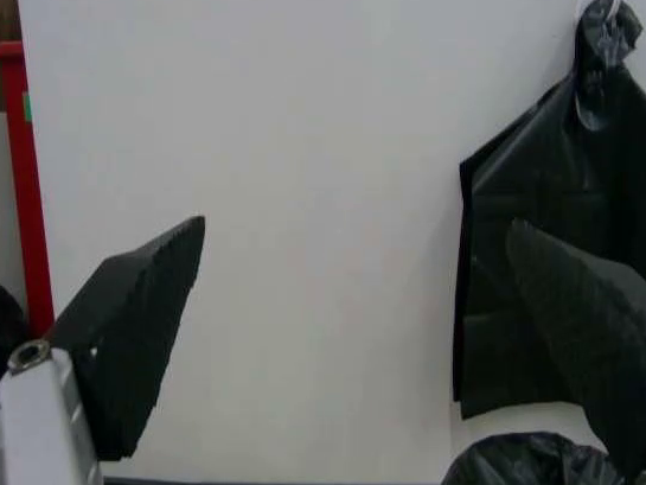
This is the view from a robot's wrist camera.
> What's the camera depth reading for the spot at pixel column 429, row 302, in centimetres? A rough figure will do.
59
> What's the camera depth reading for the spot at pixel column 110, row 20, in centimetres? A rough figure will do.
53
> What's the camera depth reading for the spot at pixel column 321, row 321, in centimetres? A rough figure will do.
60
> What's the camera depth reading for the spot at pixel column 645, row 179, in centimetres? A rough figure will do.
49
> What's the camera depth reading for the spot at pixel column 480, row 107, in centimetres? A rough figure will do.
53
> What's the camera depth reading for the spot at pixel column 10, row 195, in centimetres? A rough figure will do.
75
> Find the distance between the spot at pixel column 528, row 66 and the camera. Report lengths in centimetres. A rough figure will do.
51
